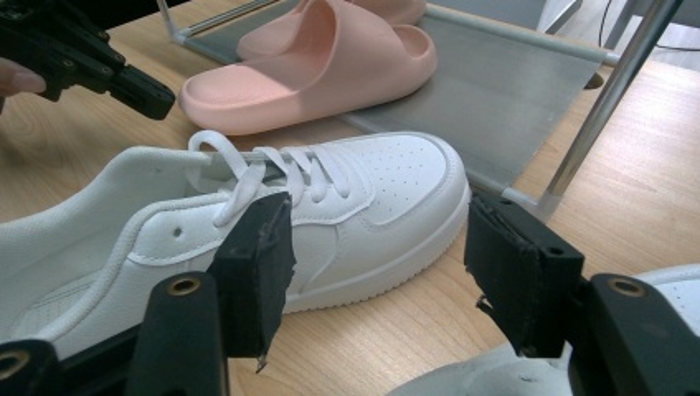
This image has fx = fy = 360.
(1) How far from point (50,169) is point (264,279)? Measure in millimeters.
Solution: 341 millimeters
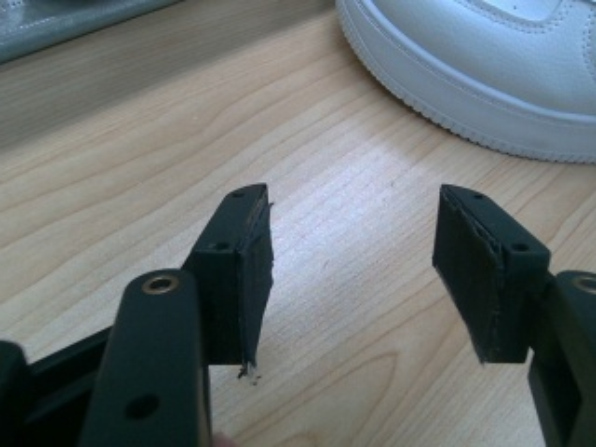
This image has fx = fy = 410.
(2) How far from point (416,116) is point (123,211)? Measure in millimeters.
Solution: 140 millimeters
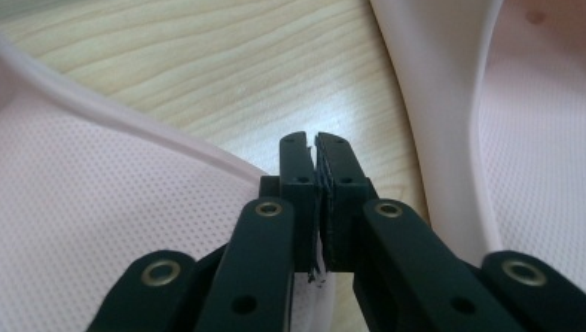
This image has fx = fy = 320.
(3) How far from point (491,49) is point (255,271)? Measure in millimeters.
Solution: 166 millimeters
